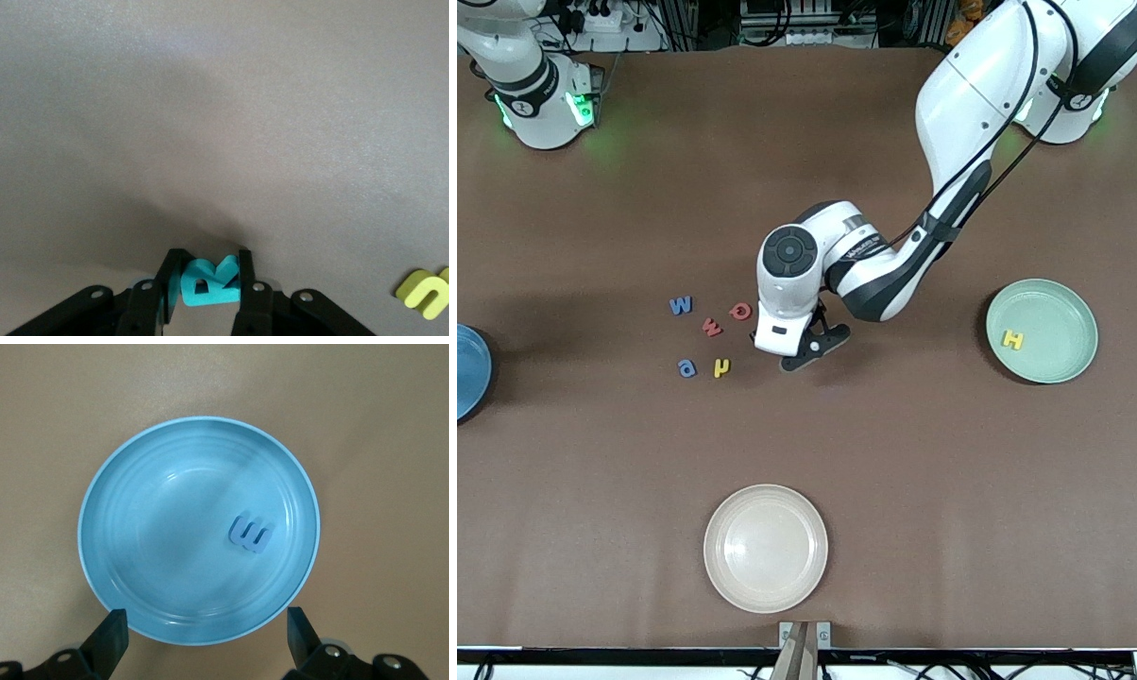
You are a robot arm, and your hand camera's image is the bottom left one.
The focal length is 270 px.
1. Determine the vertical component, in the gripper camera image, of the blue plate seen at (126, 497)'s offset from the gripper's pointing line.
0.065 m up.
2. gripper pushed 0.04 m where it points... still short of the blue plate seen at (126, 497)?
Yes.
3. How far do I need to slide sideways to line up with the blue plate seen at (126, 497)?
0.070 m to the left.
